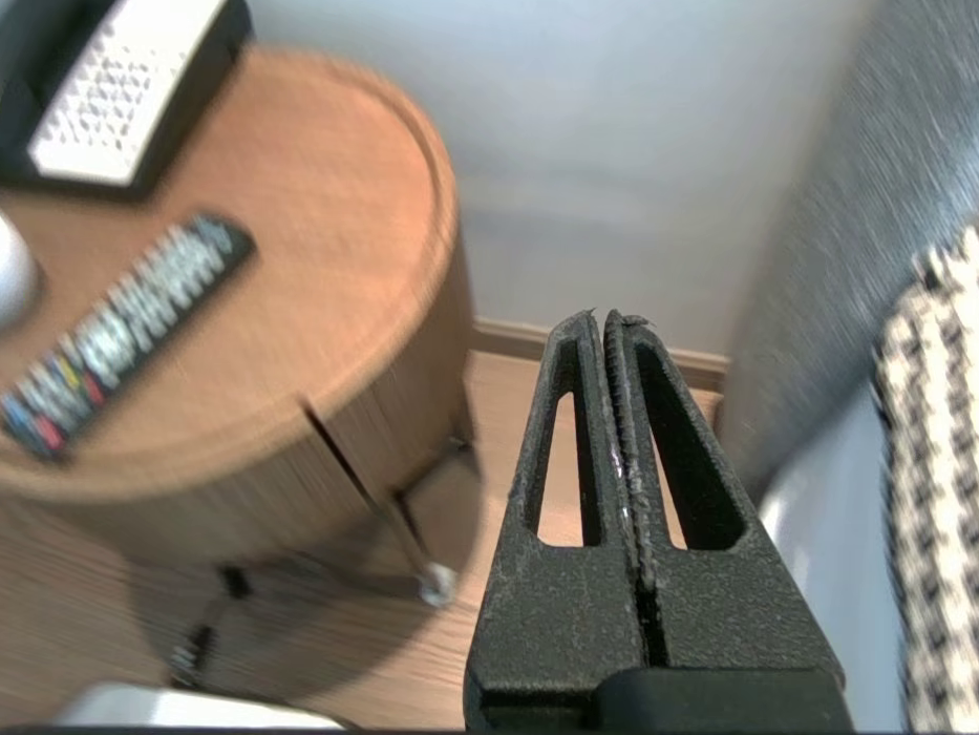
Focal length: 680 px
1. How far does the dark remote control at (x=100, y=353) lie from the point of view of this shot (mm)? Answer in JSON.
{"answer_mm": 409}
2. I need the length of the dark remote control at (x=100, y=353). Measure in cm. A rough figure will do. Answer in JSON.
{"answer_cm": 18}
